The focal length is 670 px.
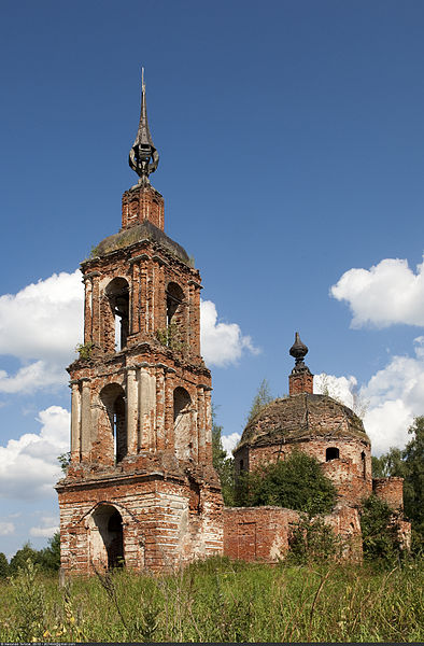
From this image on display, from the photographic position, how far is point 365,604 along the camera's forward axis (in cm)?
591

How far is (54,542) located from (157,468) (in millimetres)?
12621

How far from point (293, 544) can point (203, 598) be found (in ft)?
38.9

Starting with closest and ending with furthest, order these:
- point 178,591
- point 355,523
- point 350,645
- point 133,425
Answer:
point 350,645
point 178,591
point 133,425
point 355,523

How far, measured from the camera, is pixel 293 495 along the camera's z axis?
22844 millimetres

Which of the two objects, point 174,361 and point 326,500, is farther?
point 326,500

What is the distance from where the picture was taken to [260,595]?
8250 mm

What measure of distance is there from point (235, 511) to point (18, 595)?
1551 centimetres

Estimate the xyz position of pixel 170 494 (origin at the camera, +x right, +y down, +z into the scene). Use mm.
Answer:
(-1058, 4384, 17000)

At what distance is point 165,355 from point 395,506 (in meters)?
12.2

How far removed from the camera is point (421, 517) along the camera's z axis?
29047 millimetres

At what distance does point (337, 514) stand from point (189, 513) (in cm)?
554

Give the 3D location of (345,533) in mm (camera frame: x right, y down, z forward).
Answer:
(4252, 6677, 21125)

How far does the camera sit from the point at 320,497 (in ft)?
73.8

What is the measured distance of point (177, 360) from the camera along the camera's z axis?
1897 cm

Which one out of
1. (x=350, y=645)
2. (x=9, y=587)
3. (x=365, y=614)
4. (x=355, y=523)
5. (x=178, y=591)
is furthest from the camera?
(x=355, y=523)

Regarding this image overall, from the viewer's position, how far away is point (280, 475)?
23.5 m

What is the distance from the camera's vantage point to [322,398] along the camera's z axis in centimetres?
2709

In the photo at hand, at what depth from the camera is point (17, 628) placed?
4.21 meters

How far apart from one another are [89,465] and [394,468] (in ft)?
79.6

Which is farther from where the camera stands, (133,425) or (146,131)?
(146,131)

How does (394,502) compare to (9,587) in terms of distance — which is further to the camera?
(394,502)

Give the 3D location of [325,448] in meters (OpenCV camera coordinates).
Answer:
(4.28, 4.72, 25.08)
